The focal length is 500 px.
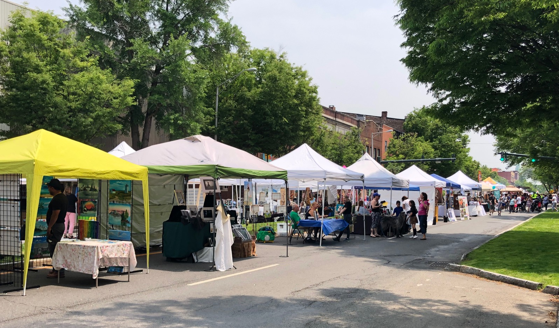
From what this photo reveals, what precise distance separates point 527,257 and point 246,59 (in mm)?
32873

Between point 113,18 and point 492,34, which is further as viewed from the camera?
point 113,18

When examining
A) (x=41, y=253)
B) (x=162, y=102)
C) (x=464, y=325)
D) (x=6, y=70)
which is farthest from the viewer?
(x=162, y=102)

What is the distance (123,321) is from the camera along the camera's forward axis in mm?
6809

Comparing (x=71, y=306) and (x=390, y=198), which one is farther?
(x=390, y=198)

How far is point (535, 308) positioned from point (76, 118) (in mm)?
21092

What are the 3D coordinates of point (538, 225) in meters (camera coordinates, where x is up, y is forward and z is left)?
(-3.35, 27.50, -14.14)

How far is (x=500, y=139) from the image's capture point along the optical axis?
45.3m

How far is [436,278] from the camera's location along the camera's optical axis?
11.0 metres

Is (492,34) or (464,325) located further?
(492,34)

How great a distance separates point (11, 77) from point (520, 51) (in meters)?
20.8

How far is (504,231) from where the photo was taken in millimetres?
23797

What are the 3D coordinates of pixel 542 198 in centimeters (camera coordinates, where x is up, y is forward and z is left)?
(-421, 6066, -3169)

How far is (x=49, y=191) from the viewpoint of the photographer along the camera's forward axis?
10008 millimetres

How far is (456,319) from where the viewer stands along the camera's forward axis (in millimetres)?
7281

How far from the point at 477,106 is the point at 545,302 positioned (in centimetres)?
907

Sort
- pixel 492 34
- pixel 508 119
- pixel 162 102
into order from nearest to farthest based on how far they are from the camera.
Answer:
pixel 492 34, pixel 508 119, pixel 162 102

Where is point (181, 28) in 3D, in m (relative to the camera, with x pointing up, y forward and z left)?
(9.13, 33.84, 6.60)

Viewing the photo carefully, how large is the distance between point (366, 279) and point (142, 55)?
2359 centimetres

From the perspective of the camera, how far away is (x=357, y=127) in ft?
234

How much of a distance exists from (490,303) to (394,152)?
65941 millimetres

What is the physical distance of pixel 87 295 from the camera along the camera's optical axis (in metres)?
8.61

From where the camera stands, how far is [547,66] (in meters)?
14.8
